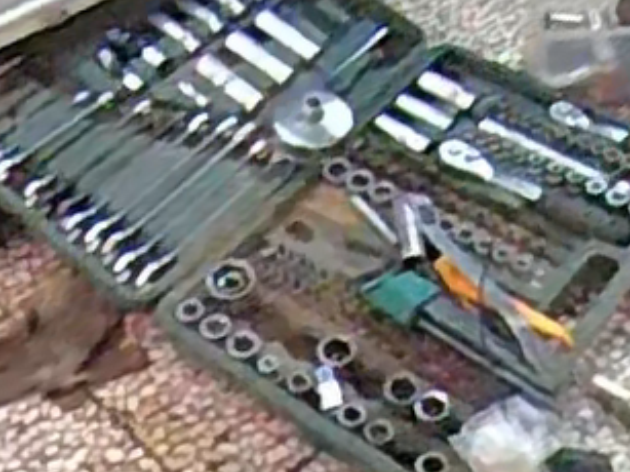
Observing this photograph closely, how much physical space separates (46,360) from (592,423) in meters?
0.474

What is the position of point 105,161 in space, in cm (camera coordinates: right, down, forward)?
(-19.7, -7.0, 118.7)

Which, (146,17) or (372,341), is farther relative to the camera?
(146,17)

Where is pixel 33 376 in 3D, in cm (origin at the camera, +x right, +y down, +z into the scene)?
(-24.6, 12.3, 111.9)

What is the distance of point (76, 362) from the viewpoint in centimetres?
112.6

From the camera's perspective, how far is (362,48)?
132.6 cm

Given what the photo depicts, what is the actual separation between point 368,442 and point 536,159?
0.345 m

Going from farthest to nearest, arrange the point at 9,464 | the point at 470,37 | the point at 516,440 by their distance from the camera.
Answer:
1. the point at 470,37
2. the point at 9,464
3. the point at 516,440

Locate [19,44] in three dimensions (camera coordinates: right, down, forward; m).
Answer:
(-0.280, -0.182, 1.193)

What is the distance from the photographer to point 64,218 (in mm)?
1170

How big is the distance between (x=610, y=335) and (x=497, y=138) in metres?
0.234

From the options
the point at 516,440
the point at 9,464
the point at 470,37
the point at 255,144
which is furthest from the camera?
the point at 470,37

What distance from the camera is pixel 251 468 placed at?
1052 mm

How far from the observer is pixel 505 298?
3.611ft

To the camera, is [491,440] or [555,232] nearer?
[491,440]

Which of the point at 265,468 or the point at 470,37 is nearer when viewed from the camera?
the point at 265,468

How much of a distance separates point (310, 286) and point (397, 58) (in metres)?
0.313

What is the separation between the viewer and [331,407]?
104.2 centimetres

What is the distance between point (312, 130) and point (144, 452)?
13.57 inches

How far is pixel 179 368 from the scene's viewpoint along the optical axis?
1.101 meters

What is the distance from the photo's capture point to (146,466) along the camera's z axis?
1.063 meters

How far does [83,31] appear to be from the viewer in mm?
1224

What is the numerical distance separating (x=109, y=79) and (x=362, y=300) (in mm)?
349
